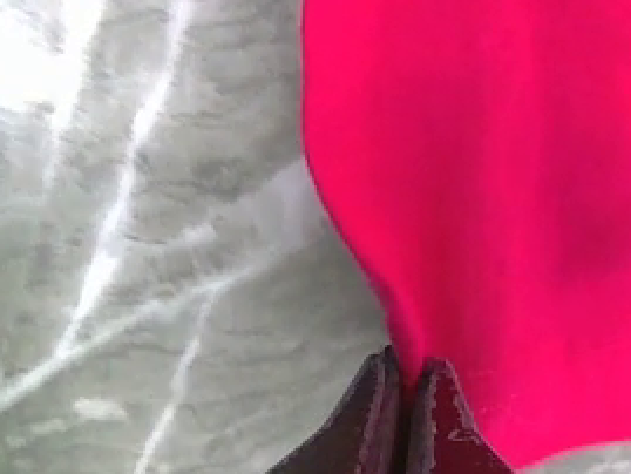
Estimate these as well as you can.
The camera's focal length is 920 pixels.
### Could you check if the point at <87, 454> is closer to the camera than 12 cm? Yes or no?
no

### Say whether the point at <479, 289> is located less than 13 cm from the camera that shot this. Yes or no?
no

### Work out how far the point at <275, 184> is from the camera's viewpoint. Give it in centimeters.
15.7 cm

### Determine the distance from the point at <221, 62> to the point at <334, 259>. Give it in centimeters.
4.0 cm

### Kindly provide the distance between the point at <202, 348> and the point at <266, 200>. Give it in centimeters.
3.2 cm

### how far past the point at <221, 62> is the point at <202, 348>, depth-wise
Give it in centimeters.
2.4 cm

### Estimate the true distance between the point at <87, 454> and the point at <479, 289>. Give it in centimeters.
8.0 cm

